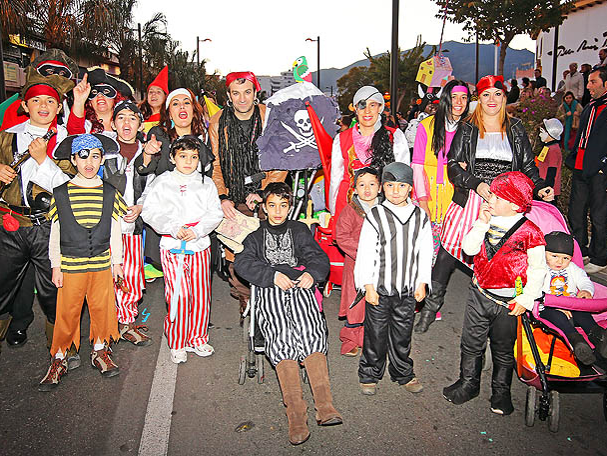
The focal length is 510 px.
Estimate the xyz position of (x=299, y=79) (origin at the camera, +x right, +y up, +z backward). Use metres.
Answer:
(-0.05, 1.55, -5.33)

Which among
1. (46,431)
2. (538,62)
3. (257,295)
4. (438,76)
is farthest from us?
(538,62)

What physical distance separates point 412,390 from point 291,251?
1.46 meters

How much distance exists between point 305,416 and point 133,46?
114 ft

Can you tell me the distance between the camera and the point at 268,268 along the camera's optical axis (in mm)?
4008

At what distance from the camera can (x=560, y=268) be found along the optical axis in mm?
3845

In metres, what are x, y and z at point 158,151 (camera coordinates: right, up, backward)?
(-1.35, 0.71, -4.72)

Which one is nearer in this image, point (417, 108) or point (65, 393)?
point (65, 393)

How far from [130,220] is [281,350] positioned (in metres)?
1.94

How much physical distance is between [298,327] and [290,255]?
2.15ft

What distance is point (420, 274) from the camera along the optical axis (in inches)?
154

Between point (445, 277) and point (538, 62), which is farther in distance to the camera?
point (538, 62)

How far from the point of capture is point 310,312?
3.95 m

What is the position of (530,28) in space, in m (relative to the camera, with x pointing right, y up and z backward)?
(8.74, 7.67, -19.74)

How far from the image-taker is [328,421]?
135 inches

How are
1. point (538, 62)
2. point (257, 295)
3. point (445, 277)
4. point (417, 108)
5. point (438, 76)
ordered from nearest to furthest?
point (257, 295) < point (445, 277) < point (438, 76) < point (417, 108) < point (538, 62)

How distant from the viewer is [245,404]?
385 centimetres

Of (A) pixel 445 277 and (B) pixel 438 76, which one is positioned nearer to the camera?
(A) pixel 445 277

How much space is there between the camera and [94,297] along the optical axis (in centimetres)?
422

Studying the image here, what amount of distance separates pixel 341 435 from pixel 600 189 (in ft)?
17.2

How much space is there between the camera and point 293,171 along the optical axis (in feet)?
18.2

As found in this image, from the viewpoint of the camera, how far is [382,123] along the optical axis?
193 inches

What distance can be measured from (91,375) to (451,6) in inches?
814
